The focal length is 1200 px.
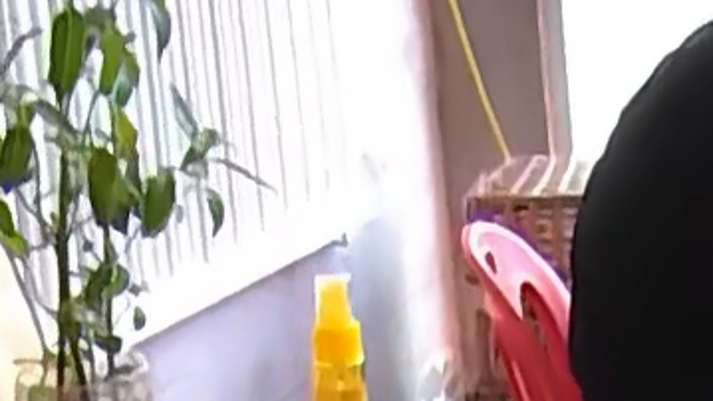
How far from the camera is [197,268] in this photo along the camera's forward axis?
120.4cm

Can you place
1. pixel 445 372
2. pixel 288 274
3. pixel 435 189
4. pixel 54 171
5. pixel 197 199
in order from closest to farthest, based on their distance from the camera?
pixel 54 171
pixel 197 199
pixel 288 274
pixel 435 189
pixel 445 372

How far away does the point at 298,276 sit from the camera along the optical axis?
1464 mm

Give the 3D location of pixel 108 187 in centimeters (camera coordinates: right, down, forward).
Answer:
(-11.5, -0.6, 55.3)

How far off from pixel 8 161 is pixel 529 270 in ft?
2.281

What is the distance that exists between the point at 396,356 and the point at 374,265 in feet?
0.876

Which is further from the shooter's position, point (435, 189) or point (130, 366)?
point (435, 189)

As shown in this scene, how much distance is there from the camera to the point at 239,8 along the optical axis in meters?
1.379

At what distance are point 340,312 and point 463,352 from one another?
4.961ft

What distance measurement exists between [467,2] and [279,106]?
0.280m

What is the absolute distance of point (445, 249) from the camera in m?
1.819

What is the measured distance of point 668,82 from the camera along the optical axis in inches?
38.88

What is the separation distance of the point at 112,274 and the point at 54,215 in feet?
0.146

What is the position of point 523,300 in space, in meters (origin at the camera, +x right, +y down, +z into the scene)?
(0.174, 0.105, 1.271)

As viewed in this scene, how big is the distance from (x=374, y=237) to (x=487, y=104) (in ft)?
0.889

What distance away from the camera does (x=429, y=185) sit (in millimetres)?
1642

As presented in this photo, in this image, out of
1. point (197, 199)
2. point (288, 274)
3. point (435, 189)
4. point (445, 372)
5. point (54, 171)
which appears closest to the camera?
point (54, 171)

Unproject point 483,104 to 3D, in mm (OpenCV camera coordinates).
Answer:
(167, -127, 1598)

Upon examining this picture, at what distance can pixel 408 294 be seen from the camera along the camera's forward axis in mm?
1875

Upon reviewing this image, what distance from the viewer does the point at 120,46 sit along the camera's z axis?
0.628m

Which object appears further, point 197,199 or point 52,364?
point 197,199

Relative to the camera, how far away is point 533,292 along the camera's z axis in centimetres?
123.1
